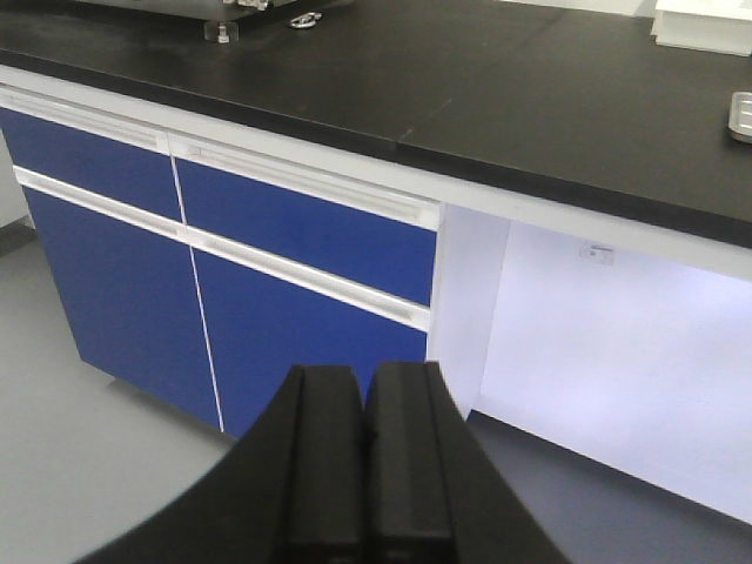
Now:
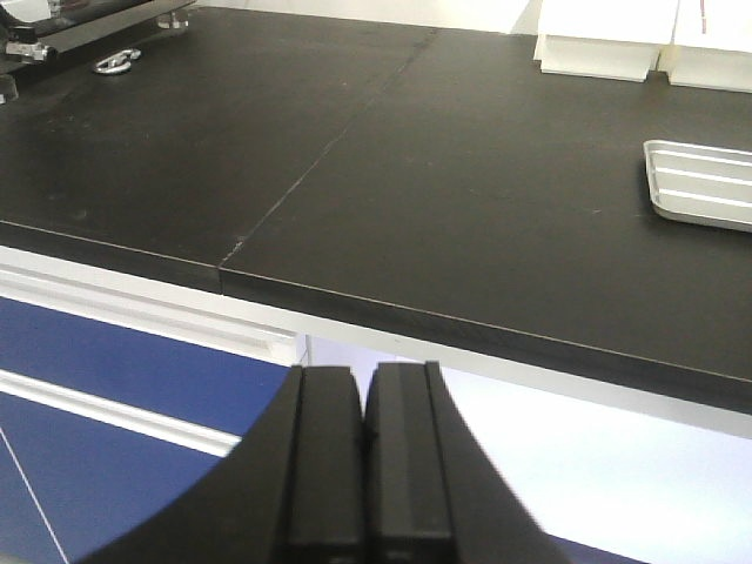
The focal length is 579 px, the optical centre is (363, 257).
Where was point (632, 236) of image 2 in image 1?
[709, 148]
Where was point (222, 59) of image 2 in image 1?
[384, 22]
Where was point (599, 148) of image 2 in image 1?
[696, 96]
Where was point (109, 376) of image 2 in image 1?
[293, 238]
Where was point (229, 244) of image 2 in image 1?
[403, 130]
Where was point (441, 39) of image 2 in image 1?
[569, 17]
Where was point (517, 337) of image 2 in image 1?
[609, 193]
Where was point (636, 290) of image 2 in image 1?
[704, 176]
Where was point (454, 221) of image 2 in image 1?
[569, 130]
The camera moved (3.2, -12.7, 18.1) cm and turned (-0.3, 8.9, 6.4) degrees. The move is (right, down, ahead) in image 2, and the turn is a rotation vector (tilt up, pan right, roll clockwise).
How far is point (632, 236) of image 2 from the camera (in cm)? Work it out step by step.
Same point in image 1: (709, 148)
Lens distortion: small
With the camera's turn undone = (709, 148) rotated by (0.3, -8.9, -6.4) degrees = (584, 123)
Disparity in y = 123 - 236 = -113 px
Pixels from centre = 123 - 257 = -134 px
Depth = (focal length * move down - pixels from centre * move ahead) / disparity = (579 * (-12.7) - (-134) * 18.1) / (-113) = (-7353.3 - (-2425.4)) / (-113) = -4927.9 / (-113) = 43.6 cm
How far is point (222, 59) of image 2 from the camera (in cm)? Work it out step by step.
Same point in image 1: (384, 22)
Lens distortion: small
With the camera's turn undone = (384, 22) rotated by (0.3, -8.9, -6.4) degrees = (267, 20)
Disparity in x = 267 - 222 = 45 px
Pixels from centre = 267 - 363 = -96 px
Depth = (focal length * move right - pixels from centre * move ahead) / disparity = (579 * 3.2 - (-96) * 18.1) / 45 = (1852.8 - (-1737.6)) / 45 = 3590.4 / 45 = 79.8 cm
